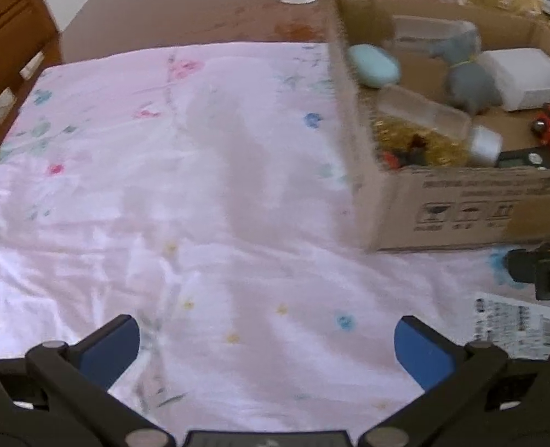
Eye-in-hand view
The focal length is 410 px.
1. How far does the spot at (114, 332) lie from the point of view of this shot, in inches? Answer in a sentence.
Seen from the camera, the spot at (114, 332) lies at a depth of 4.6 in.
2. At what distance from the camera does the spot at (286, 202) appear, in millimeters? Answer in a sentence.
Relative to the camera, the spot at (286, 202) sits at a depth of 281 mm.
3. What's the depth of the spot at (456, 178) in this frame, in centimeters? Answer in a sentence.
From the viewpoint of this photo, the spot at (456, 178) is 20.0 cm away.
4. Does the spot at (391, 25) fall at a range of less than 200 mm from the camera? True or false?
false
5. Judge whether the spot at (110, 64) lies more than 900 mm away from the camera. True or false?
false
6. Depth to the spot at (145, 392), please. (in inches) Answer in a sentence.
The camera sees the spot at (145, 392) at a depth of 7.9 in.
